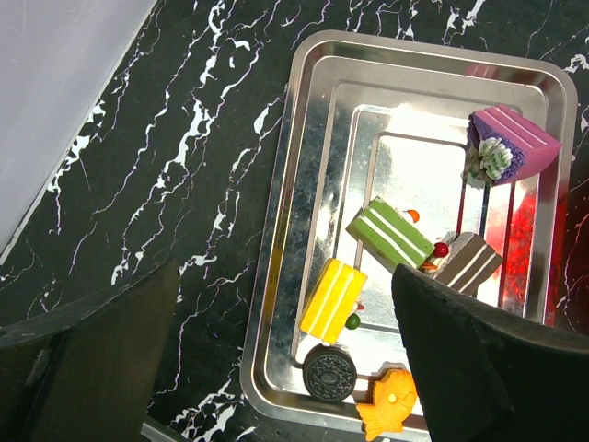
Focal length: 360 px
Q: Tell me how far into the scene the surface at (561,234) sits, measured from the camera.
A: 31.1 centimetres.
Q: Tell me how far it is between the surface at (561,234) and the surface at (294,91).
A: 26.7 centimetres.
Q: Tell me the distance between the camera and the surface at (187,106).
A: 33.8 centimetres.
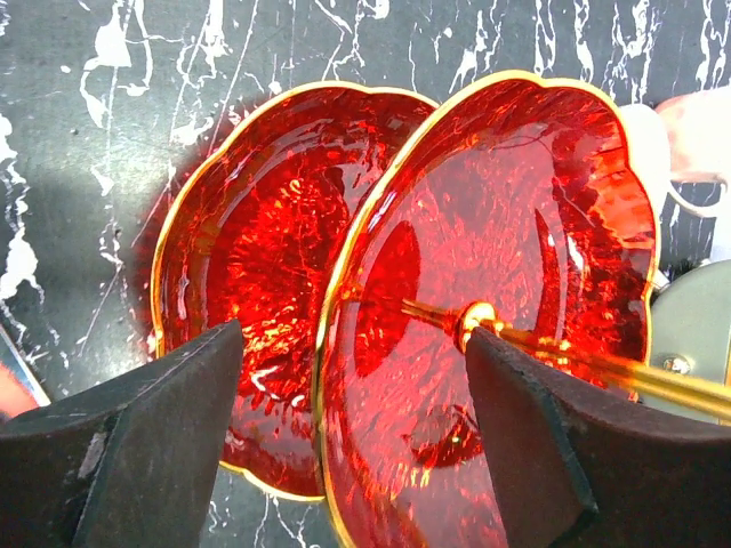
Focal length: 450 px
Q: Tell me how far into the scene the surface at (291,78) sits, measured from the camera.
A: 25.1 centimetres.
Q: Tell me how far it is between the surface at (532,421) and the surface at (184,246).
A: 19.0 centimetres.
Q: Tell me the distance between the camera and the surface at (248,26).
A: 23.4 centimetres.
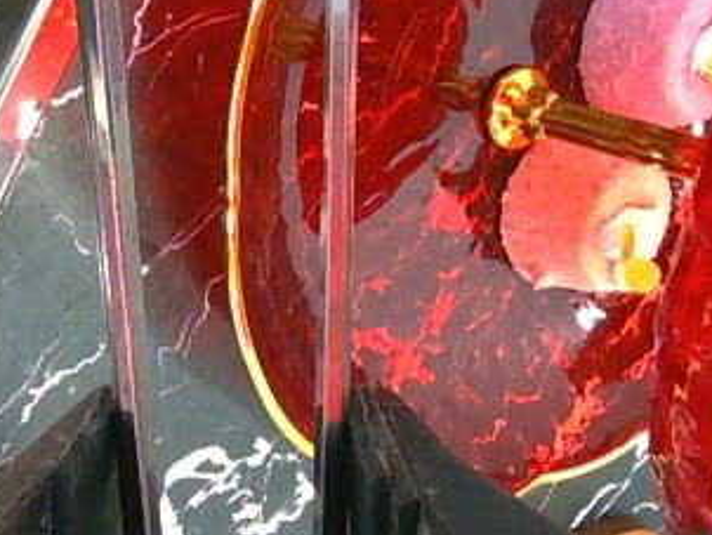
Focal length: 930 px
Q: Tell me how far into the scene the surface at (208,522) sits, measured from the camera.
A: 27.7 centimetres.
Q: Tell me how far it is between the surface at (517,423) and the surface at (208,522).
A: 12.6 centimetres.
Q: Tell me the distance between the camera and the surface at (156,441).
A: 25.5 centimetres.
